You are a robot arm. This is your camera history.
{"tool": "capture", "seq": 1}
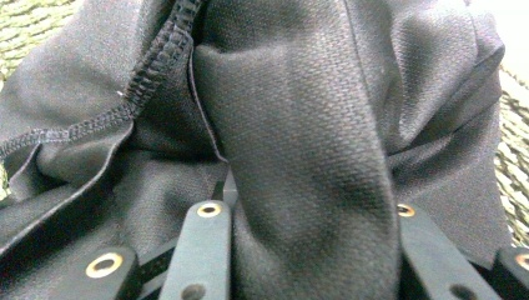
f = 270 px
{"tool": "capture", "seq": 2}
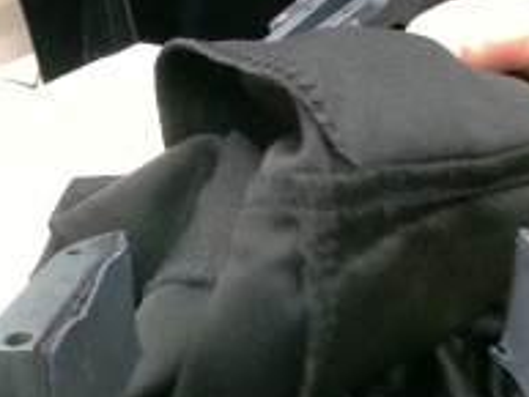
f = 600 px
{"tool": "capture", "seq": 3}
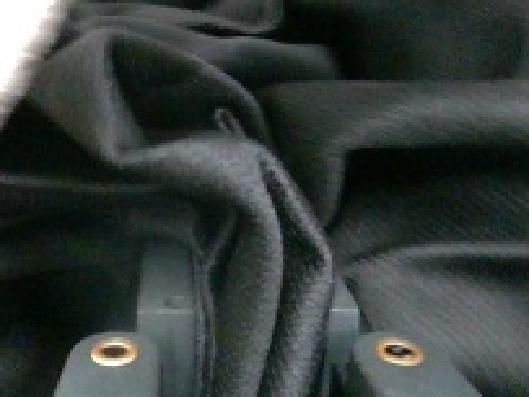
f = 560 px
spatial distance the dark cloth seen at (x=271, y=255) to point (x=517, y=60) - 3 inches.
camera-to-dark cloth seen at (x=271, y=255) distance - 3 inches.
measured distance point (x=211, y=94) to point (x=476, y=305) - 2 inches.
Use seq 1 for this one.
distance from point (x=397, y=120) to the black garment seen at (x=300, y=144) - 2 inches.
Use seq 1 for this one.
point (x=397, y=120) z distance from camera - 4 inches.
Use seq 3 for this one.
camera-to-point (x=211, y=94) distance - 4 inches.
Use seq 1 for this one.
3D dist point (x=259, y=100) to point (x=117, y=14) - 3 inches.
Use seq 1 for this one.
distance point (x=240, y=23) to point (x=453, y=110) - 3 inches.
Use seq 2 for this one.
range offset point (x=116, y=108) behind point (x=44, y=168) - 3 inches.
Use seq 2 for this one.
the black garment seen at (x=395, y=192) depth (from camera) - 4 inches.
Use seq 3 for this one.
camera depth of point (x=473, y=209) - 4 inches.
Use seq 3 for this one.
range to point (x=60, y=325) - 4 inches.
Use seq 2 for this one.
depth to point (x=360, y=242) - 4 inches.
